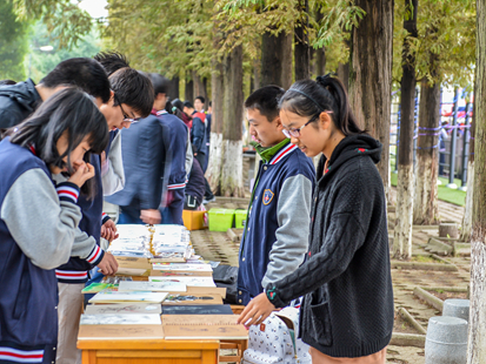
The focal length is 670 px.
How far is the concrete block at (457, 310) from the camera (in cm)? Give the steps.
Edges: (442, 310), (469, 310)
True span ≈ 23.9 cm
Apparent span = 469 - 442 = 27 px
Depth = focal length × true span / apparent span = 670 × 23.9 / 27 = 593.1 cm
